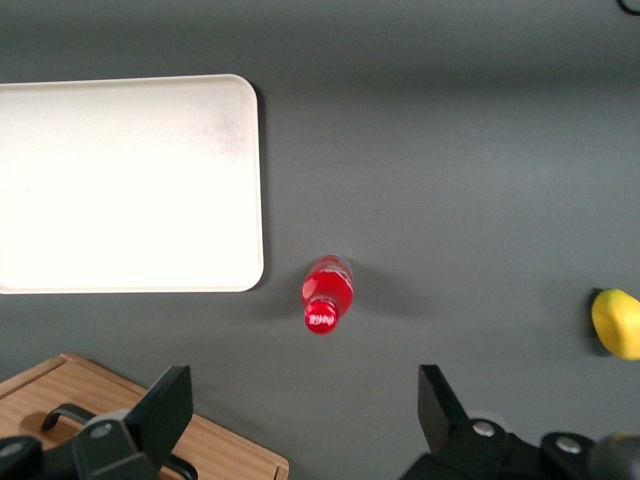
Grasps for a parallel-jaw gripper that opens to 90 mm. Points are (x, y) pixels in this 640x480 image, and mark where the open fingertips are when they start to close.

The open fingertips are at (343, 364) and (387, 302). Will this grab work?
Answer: No

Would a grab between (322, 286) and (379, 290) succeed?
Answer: No

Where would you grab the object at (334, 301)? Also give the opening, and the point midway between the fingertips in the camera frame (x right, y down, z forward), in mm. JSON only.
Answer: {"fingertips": [[296, 296], [352, 304]], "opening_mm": 49, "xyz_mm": [-1, 53, 338]}

